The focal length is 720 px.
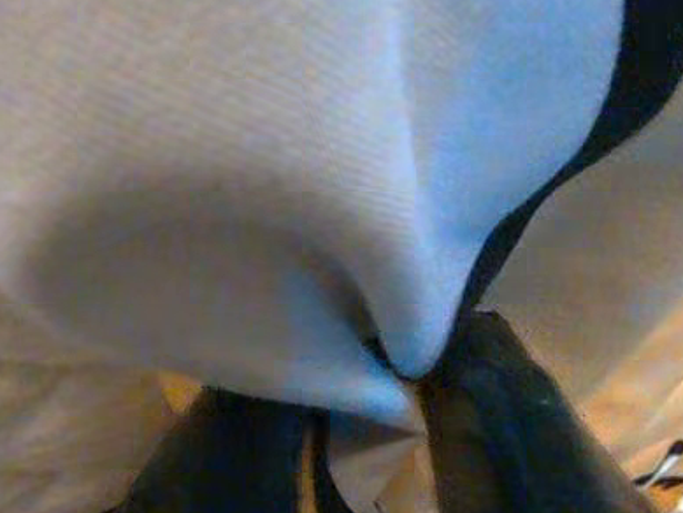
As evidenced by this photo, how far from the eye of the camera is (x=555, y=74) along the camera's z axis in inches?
2.61

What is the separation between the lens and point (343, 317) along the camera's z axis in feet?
0.22

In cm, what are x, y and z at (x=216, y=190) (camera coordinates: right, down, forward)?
(-0.9, -0.5, 5.4)

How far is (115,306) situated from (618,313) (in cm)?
8.4

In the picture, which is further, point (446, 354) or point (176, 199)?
point (446, 354)

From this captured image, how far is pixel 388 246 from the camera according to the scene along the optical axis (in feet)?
0.20

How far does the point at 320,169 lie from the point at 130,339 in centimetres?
2.4

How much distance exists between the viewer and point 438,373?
79mm

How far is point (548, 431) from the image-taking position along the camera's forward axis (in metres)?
0.07

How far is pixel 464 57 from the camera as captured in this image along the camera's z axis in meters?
0.06

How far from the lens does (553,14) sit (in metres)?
0.06

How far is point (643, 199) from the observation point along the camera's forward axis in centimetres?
9.6

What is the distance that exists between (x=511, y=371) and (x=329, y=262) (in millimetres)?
24

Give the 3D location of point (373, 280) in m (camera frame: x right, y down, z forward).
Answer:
(0.003, 0.002, 0.064)

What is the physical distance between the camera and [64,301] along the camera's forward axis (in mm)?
59

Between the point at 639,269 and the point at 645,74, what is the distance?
1.68 inches

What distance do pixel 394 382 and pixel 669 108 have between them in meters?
0.04

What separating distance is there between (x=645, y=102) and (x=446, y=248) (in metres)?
0.03

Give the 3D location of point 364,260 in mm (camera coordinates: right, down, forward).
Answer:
(2, 0, 62)

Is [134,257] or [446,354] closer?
[134,257]
